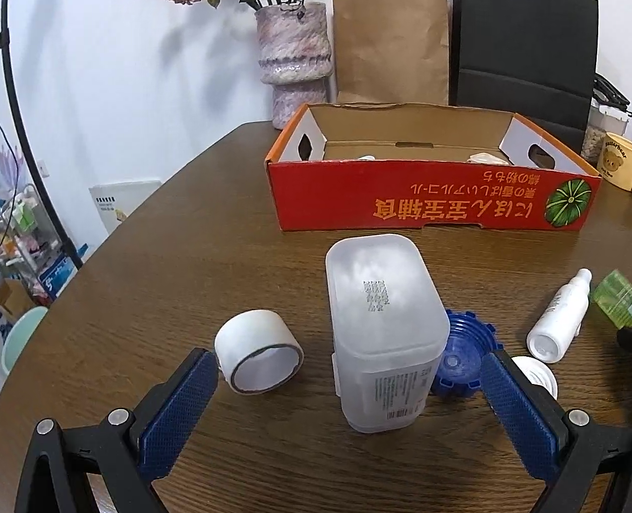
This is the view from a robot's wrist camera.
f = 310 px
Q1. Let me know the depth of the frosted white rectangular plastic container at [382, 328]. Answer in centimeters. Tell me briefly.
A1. It's 10.0 cm away.

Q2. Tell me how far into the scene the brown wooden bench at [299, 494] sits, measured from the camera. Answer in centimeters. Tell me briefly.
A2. Depth: 11.9 cm.

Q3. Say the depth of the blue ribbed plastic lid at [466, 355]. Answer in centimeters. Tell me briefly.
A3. Maybe 15.6 cm.

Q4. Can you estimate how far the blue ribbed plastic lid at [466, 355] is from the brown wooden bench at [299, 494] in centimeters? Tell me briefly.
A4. Estimated: 11.8 cm.

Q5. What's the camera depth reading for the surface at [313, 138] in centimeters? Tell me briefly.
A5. The camera is 38.4 cm from the surface at [313, 138].

